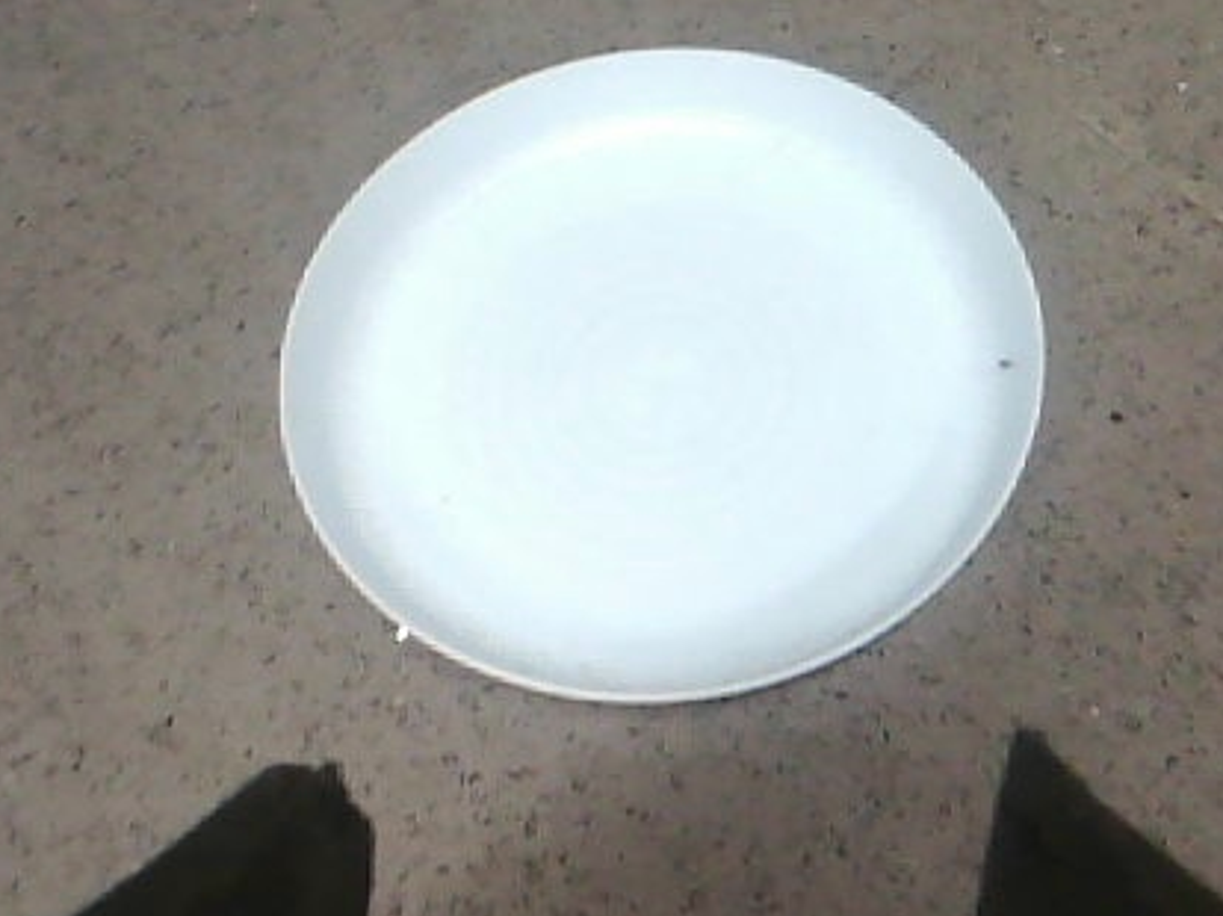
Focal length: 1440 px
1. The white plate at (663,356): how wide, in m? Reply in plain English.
Around 0.182 m across.
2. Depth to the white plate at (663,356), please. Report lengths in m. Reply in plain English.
Roughly 0.364 m from the viewpoint.
